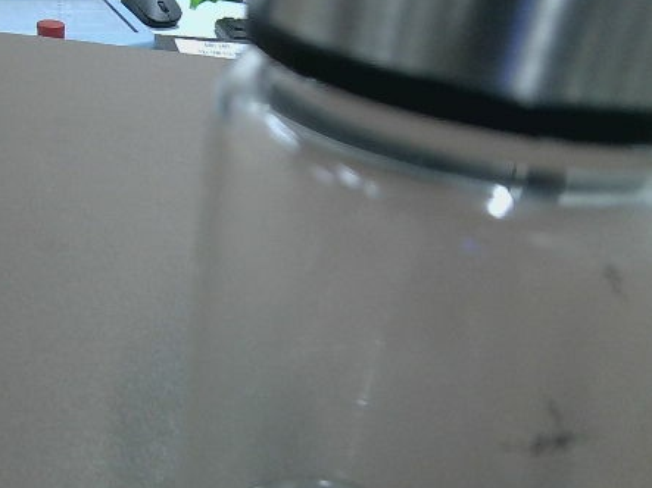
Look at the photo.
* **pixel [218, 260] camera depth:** 28.9 cm
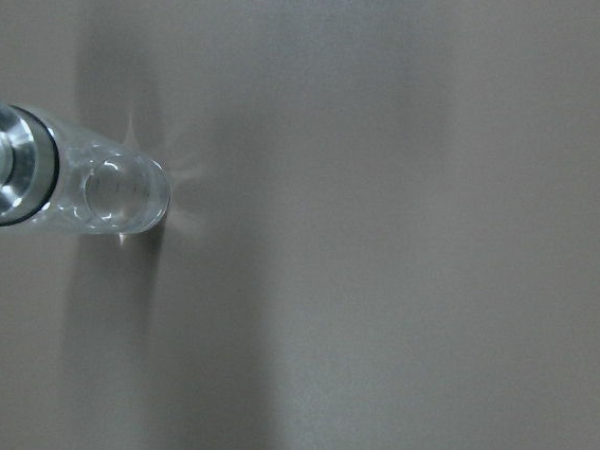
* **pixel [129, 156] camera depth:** 30.5 cm
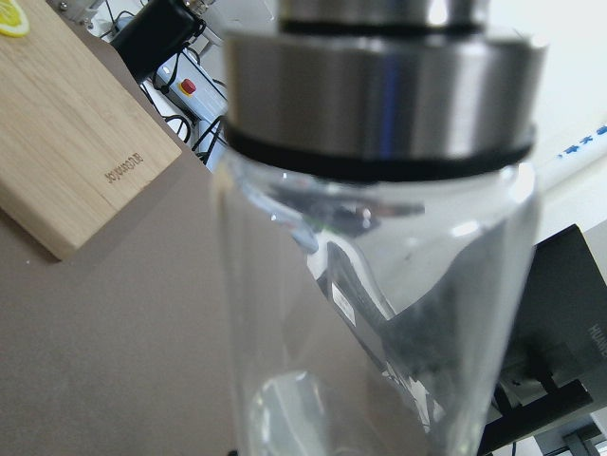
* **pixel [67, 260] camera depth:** 29.7 cm
